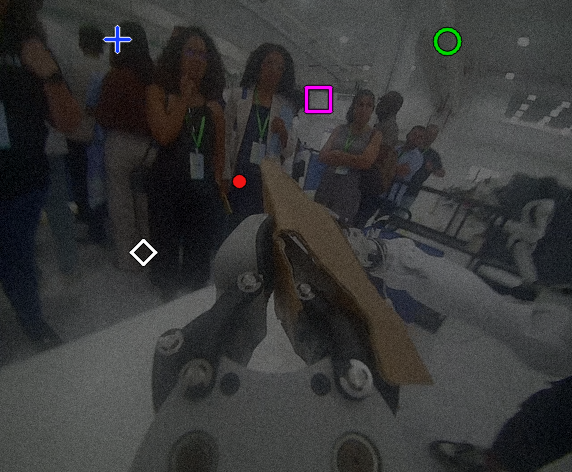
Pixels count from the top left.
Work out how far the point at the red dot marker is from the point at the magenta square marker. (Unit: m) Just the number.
6.13
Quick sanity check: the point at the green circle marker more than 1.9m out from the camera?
Yes.
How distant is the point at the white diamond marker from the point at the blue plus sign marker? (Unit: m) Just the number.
1.35
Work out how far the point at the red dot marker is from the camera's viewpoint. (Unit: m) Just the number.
1.50
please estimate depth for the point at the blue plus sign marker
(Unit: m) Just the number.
1.11
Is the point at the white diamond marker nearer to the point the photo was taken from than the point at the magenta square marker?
Yes.
